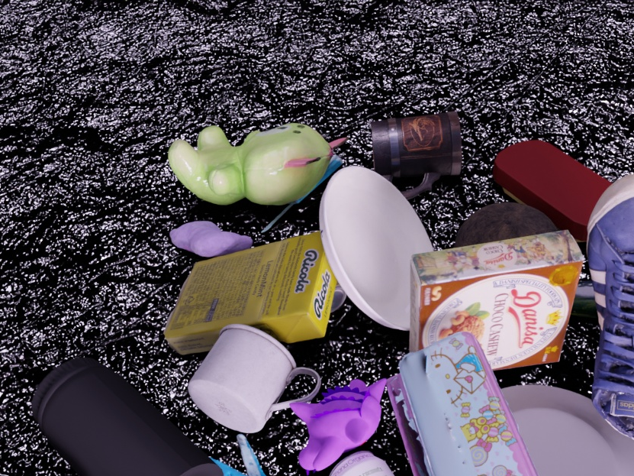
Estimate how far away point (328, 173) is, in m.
0.896
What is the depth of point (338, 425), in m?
0.583
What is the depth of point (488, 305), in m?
0.633
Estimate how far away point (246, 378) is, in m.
0.622
